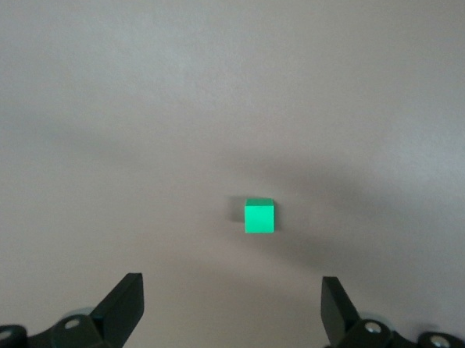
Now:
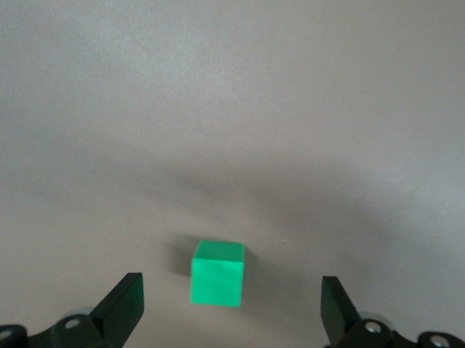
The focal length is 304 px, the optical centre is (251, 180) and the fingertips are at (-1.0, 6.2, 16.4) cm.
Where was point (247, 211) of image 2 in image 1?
[272, 181]
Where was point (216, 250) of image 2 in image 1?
[257, 202]
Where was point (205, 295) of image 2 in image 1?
[254, 227]
